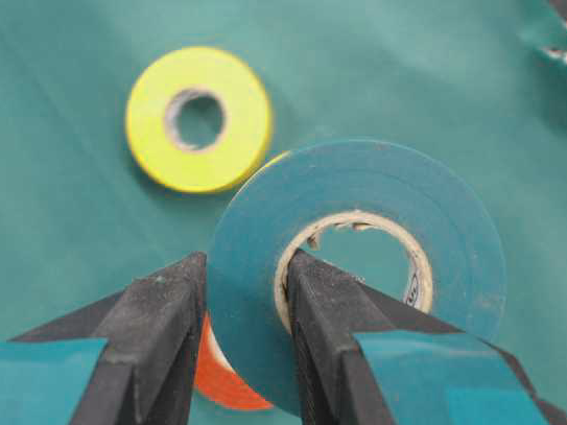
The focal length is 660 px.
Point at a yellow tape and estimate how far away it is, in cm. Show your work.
Position in the image: (187, 73)
Opposite edges: (126, 120), (272, 120)
Apparent size = 272 - 126 = 146 px
True size ≈ 7.8 cm
Distance = focal length × true size / apparent size = 660 × 7.8 / 146 = 35.3 cm
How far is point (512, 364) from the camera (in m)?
0.09
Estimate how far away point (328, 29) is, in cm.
35.1
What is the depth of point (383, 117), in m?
0.35
